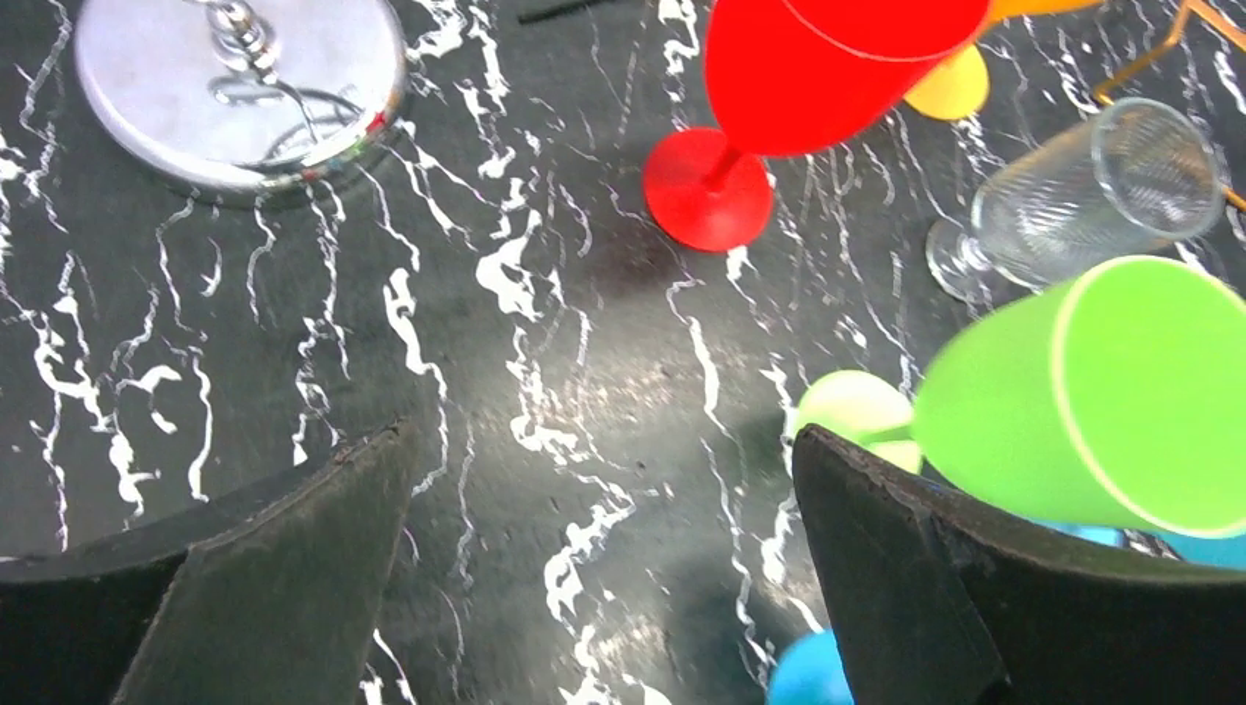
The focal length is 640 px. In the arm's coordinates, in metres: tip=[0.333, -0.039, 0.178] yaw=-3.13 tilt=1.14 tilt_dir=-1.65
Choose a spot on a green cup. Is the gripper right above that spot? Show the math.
Green cup: at (1045, 407)
Where the gripper would land: (534, 478)
Gap right in the picture ≈ 0.126 m
Gap up in the picture ≈ 0.012 m
Picture right, in the arm's axes = (cos(yaw), sin(yaw)) = (cos(-3.13), sin(-3.13)) = (-1.000, -0.012)
Picture up, in the arm's axes = (-sin(yaw), cos(yaw)) = (0.012, -1.000)
Move = gap right × picture right + gap up × picture up = 0.126 × (-1.000, -0.012) + 0.012 × (0.012, -1.000) = (-0.126, -0.014) m
Target = tip + move = (0.333, -0.039) + (-0.126, -0.014) = (0.207, -0.053) m
Distance to move = √((-0.126)² + (-0.014)²) = 0.127 m
Lined up (within 0.02 m)? 0.127 ≥ 0.02, so no
